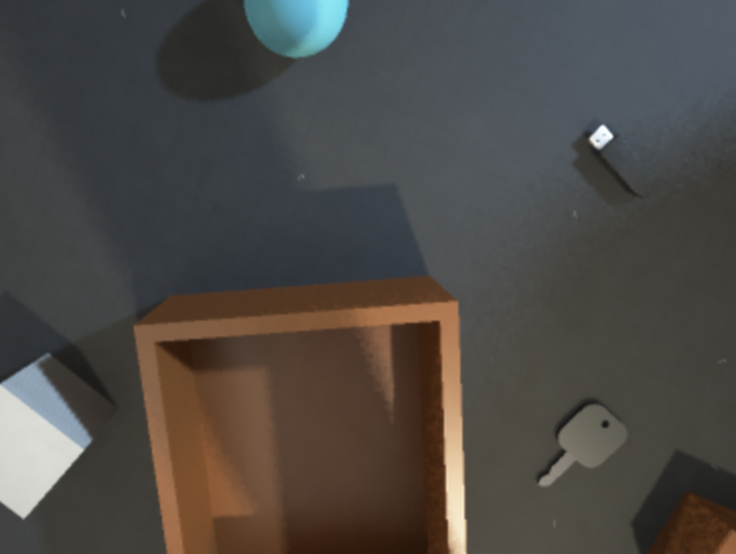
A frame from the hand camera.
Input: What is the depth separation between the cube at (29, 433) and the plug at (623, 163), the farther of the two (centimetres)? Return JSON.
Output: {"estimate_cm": 3.9}
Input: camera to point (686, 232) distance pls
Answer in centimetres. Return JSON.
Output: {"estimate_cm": 27.5}
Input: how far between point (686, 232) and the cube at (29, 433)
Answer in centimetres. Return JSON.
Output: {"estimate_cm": 29.7}
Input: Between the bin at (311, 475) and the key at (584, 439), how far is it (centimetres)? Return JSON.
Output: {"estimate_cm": 13.2}
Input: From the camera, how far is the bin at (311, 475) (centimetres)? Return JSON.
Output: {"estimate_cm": 27.7}
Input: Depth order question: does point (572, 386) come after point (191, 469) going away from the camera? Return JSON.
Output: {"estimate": true}
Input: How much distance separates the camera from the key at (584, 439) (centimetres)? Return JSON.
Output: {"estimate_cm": 28.5}
